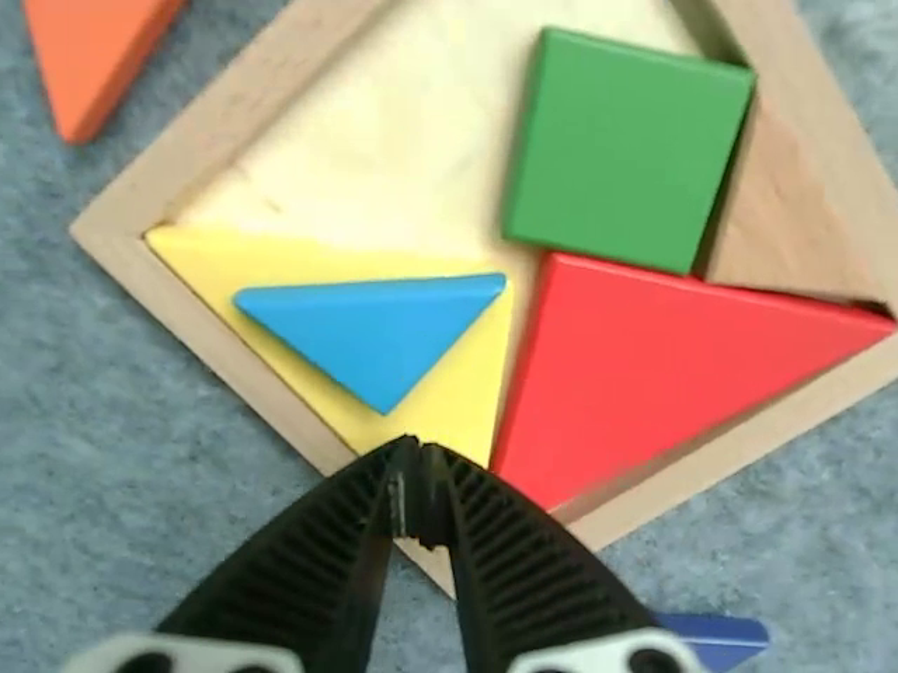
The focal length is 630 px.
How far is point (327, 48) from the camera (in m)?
0.104
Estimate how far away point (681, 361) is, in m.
0.121
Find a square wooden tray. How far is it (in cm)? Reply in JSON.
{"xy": [212, 126], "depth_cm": 10.8}
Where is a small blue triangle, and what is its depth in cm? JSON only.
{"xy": [372, 330], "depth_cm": 11.4}
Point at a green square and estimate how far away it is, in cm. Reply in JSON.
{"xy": [625, 147], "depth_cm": 10.5}
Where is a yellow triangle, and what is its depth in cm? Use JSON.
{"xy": [463, 386], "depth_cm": 12.4}
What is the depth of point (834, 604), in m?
0.156
